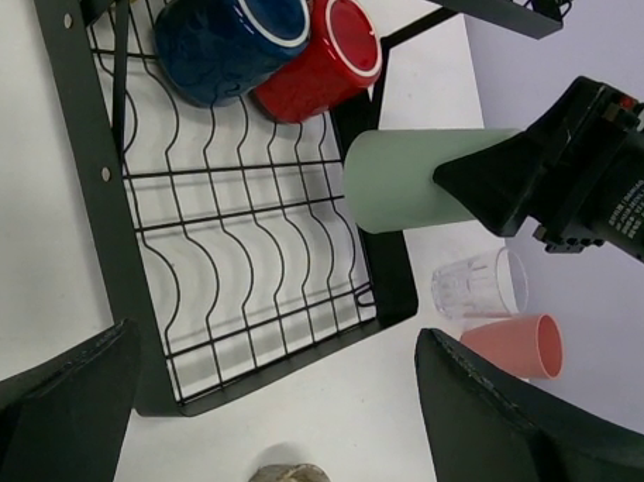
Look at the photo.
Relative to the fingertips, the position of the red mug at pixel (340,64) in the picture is higher.
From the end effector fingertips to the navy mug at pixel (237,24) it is 28.5 cm.
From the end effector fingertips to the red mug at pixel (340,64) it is 33.5 cm.
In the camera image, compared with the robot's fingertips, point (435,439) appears lower.
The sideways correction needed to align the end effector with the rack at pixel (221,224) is 6.0 cm left.
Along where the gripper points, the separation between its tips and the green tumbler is 23.6 cm.
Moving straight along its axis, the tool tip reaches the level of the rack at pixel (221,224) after 23.3 cm.
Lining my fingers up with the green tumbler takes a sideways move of 7.5 cm right.
